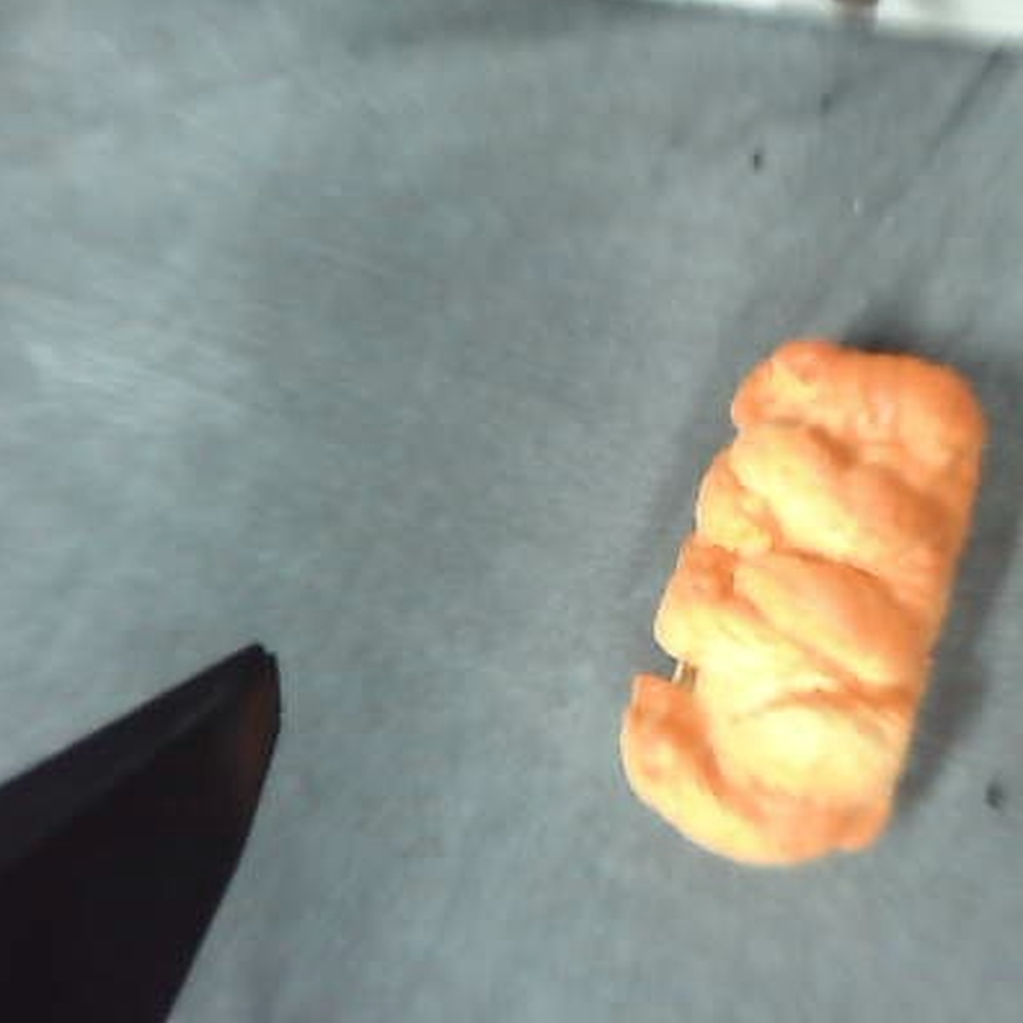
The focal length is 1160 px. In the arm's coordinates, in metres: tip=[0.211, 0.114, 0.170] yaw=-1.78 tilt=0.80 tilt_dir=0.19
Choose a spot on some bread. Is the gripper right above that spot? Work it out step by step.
Bread: at (820, 598)
Going straight down, the gripper lands at: (890, 752)
Error right in the picture ≈ -0.010 m
Error up in the picture ≈ 0.028 m
Picture right, in the arm's axes = (cos(yaw), sin(yaw)) = (cos(-1.78), sin(-1.78)) = (-0.208, -0.978)
Picture up, in the arm's axes = (-sin(yaw), cos(yaw)) = (0.978, -0.208)
Move = error right × picture right + error up × picture up = -0.010 × (-0.208, -0.978) + 0.028 × (0.978, -0.208) = (0.029, 0.004) m
New position = tip + move = (0.211, 0.114) + (0.029, 0.004) = (0.240, 0.118) m
Length of the move = √(0.029² + 0.004²) = 0.029 m
Lined up (within 0.02 m)? 0.029 ≥ 0.02, so no
